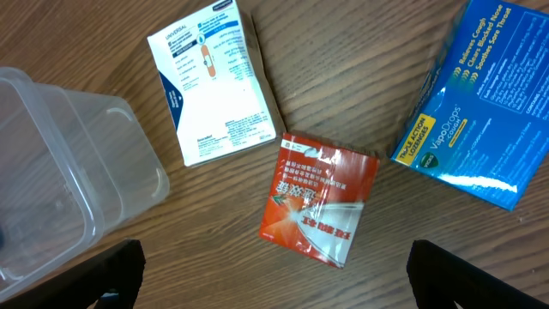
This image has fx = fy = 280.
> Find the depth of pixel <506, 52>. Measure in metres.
Estimated at 0.162 m.
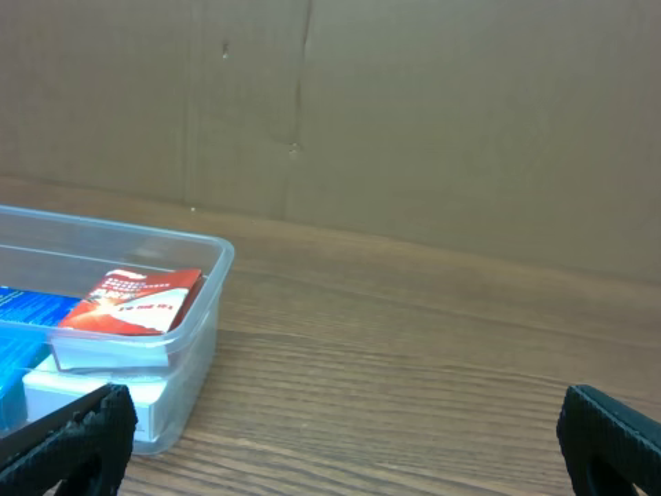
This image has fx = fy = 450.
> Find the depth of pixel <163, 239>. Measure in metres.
Estimated at 0.346 m.
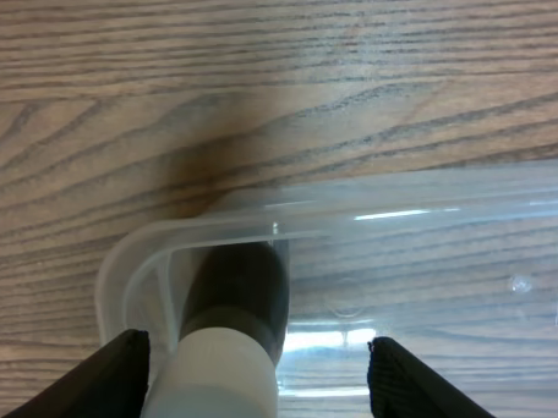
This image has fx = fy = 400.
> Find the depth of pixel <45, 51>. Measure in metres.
Estimated at 0.173 m.
